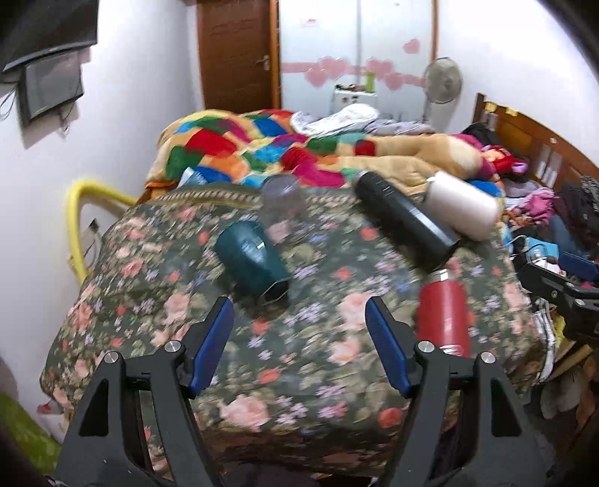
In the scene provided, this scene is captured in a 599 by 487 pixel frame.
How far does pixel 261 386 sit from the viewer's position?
19.0 centimetres

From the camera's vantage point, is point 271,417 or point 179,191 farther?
point 179,191

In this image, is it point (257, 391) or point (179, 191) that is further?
point (179, 191)

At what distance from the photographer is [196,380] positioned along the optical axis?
0.199 ft

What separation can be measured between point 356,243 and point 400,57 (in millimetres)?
2157

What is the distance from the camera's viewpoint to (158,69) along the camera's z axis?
125.0 cm

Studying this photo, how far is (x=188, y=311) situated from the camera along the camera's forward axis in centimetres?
25.6

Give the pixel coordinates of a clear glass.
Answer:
[281, 210]

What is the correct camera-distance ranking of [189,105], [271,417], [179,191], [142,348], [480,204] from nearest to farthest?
[271,417] → [142,348] → [480,204] → [179,191] → [189,105]

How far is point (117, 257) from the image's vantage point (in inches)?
13.44

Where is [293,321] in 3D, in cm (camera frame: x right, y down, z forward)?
(-0.8, 8.8, 24.4)

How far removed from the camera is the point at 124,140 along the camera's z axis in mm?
1066

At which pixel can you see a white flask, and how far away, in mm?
[462, 206], 291 mm

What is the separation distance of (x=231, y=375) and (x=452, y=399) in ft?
0.800

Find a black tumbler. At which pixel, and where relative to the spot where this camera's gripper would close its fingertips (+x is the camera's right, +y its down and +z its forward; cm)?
[404,225], offset (14.1, -5.6, 15.8)

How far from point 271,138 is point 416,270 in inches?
30.12

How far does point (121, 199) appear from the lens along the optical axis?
1022mm

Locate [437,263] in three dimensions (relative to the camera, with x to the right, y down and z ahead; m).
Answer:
(0.174, 0.028, 0.254)

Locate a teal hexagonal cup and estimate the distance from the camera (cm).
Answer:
(255, 260), 23.5 cm

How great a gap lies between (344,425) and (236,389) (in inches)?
4.38

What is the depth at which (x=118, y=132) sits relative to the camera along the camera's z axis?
0.983 m
